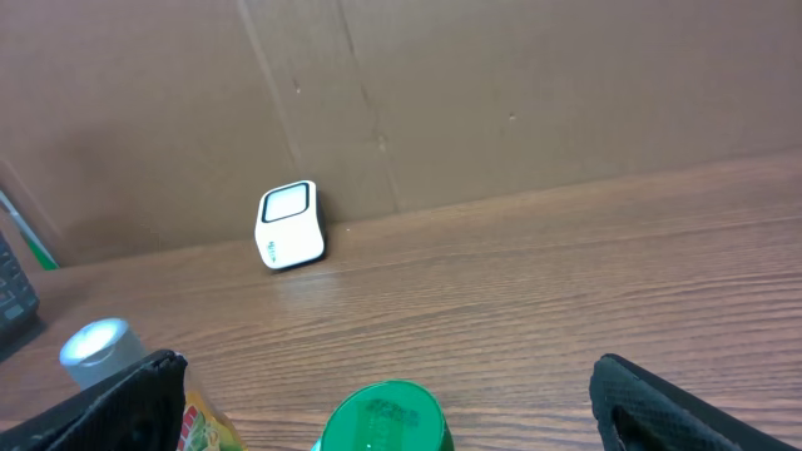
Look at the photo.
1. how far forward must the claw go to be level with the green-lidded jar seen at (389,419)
approx. 7.7 centimetres
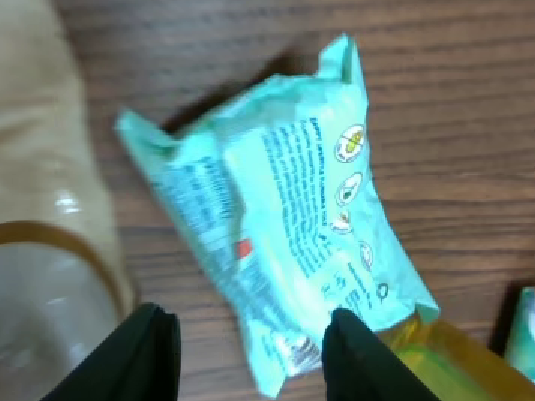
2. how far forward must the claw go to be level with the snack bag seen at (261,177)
approx. 6.2 centimetres
